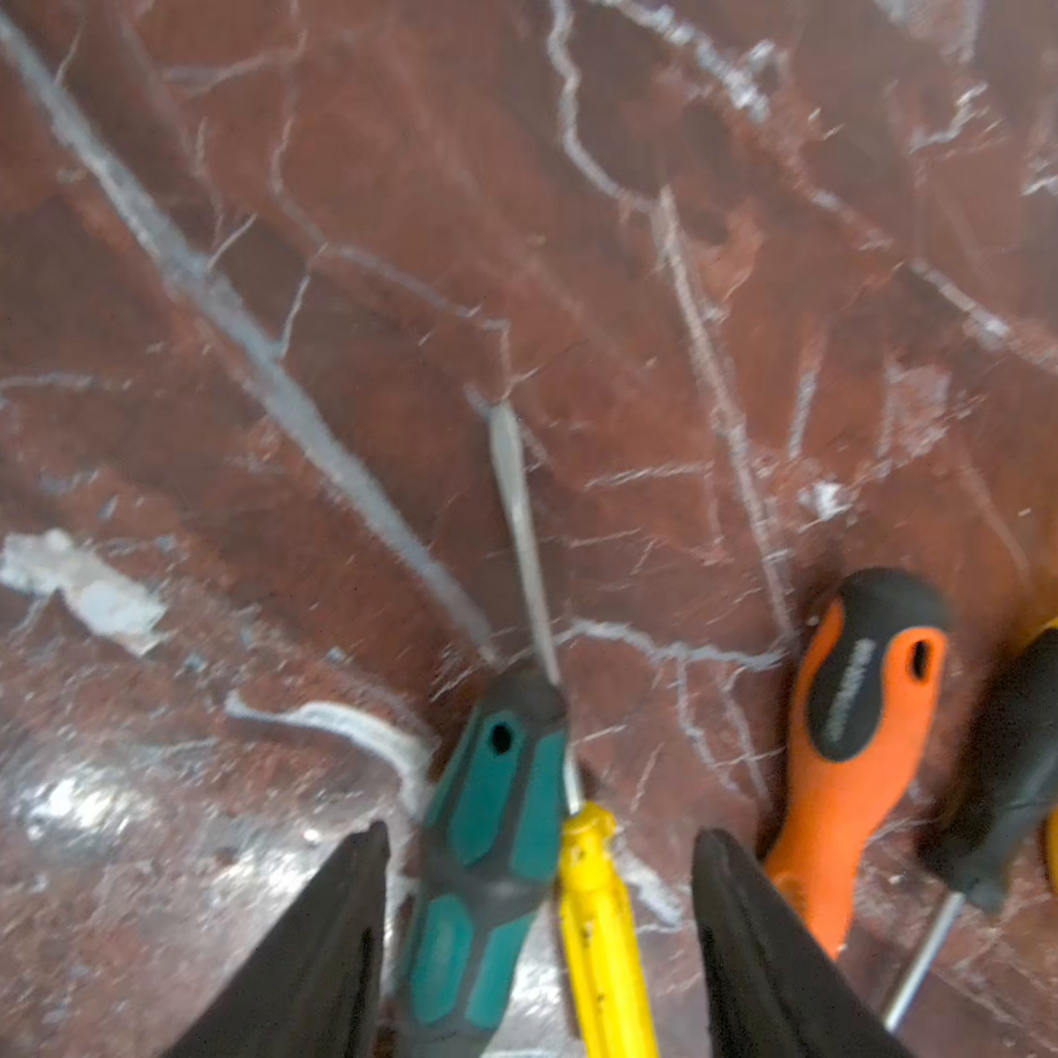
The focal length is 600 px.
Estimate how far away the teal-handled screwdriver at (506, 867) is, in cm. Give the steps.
True span ≈ 2.7 cm
Edge pixels: (422, 854), (555, 876)
Span in pixels = sqrt((555 - 422)^2 + (876 - 854)^2) = 135 px
Depth = focal length * true span / span in pixels = 600 * 2.7 / 135 = 12.0 cm
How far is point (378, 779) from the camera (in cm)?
13.7
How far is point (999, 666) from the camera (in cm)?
19.0
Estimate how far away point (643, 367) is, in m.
0.15
